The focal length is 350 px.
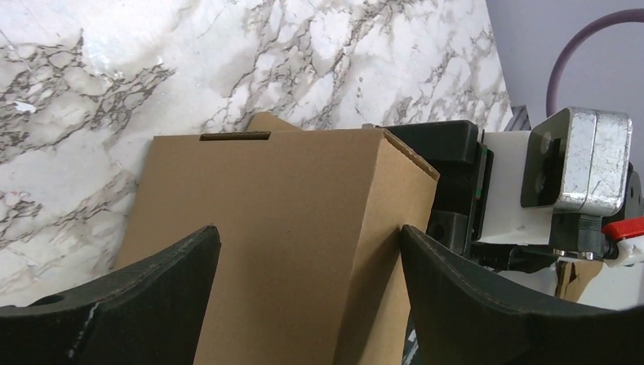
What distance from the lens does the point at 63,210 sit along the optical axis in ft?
0.709

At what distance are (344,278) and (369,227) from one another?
20 millimetres

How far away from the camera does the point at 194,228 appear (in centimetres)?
18.2

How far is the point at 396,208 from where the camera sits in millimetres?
144

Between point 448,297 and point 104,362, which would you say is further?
point 448,297

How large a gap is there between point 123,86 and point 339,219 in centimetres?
19.1

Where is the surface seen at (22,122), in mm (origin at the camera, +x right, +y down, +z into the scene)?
(-171, -34, 202)

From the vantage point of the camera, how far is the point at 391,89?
43.5 centimetres

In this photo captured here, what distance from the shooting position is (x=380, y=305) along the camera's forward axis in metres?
0.142

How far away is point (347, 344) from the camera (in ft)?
0.408

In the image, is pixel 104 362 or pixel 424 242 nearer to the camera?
pixel 104 362

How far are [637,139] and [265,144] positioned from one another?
75.0 cm

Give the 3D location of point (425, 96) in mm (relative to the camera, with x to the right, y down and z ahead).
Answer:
(143, -118, 487)

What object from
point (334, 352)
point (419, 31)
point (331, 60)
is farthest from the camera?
point (419, 31)

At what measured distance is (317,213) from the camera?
0.137 metres

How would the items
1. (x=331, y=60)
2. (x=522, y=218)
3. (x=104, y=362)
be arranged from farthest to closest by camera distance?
(x=331, y=60) > (x=522, y=218) > (x=104, y=362)

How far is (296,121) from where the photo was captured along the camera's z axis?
337 mm

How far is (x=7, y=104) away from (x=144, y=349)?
193 millimetres

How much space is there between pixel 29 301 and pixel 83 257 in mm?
35

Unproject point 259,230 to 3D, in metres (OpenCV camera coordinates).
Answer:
(-0.027, 0.021, 0.152)

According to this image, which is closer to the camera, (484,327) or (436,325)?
(484,327)

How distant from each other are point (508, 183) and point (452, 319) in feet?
0.400

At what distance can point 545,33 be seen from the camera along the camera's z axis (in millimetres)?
603
